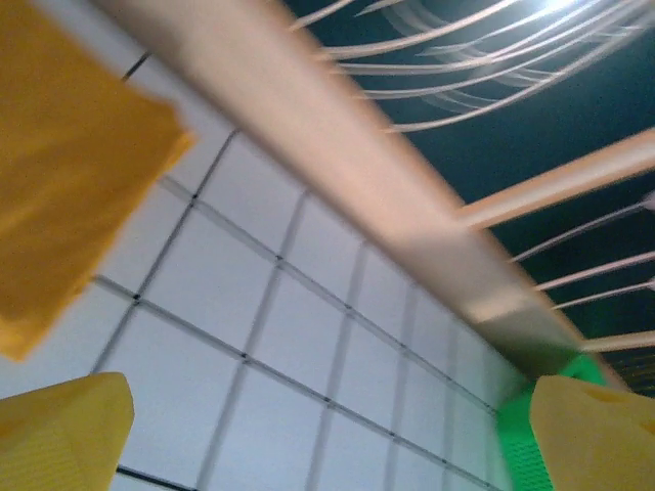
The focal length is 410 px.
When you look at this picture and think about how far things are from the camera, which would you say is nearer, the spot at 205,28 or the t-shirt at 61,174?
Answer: The t-shirt at 61,174, it seems.
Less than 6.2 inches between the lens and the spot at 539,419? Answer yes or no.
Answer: Yes
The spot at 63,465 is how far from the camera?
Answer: About 2.9 inches from the camera.
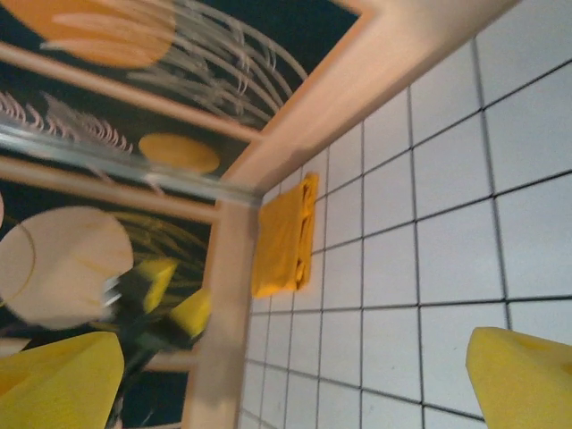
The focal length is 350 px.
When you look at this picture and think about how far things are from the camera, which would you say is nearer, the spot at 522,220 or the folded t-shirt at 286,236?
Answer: The spot at 522,220, it seems.
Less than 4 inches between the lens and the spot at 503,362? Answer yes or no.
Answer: Yes
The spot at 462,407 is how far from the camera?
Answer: About 12.7 inches from the camera.
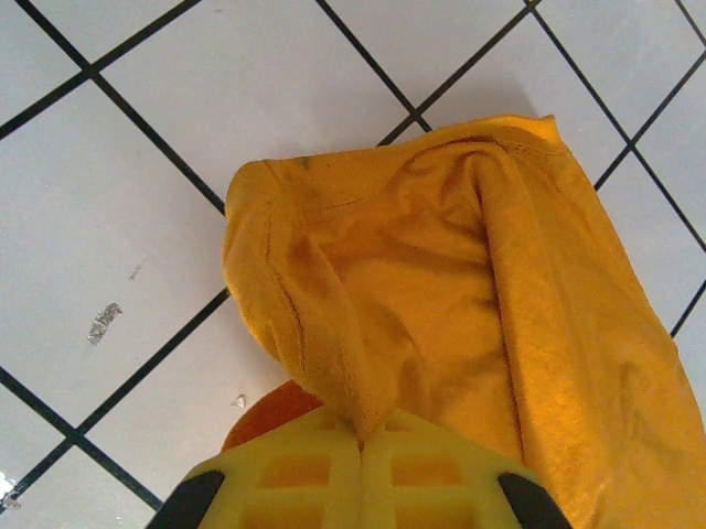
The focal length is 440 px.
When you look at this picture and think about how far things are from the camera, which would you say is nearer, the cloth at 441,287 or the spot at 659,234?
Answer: The cloth at 441,287, it seems.
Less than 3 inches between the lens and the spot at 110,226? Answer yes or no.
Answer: No
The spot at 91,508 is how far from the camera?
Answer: About 6.4 inches from the camera.
